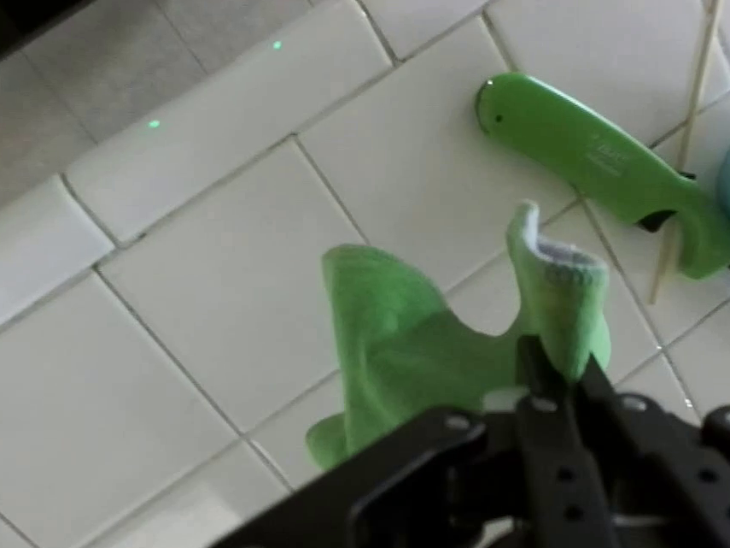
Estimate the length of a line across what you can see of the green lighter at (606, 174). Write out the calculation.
Actual span ≈ 3.7 cm
Edges: (589, 199), (632, 138)
Apparent span = √((632 − 589)² + (199 − 138)²) = 75 px
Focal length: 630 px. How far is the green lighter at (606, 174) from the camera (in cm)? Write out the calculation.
Distance = focal length × actual span / apparent span = 630 × 3.7 / 75 = 31.1 cm
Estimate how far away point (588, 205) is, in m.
0.348
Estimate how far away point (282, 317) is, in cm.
31.8
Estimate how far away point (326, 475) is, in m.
0.105
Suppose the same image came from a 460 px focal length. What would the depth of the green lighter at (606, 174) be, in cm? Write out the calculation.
Distance = focal length × actual span / apparent span = 460 × 3.7 / 75 = 22.7 cm
